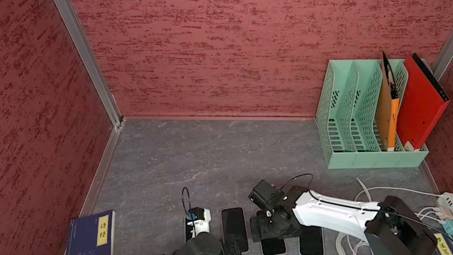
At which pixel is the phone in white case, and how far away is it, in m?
(308, 247), 0.909 m
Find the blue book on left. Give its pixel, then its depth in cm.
(90, 243), 88.7 cm
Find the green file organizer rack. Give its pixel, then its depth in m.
(350, 126), 1.175 m
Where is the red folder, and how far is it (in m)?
(416, 122), 0.950 m
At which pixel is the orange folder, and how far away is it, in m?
(389, 116), 0.913 m
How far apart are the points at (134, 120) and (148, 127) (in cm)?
8.6
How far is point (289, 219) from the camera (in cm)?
67.6
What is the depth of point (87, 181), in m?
1.071
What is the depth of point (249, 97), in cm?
119.4
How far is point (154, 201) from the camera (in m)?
0.998
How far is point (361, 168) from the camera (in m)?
1.085
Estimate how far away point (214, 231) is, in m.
0.933
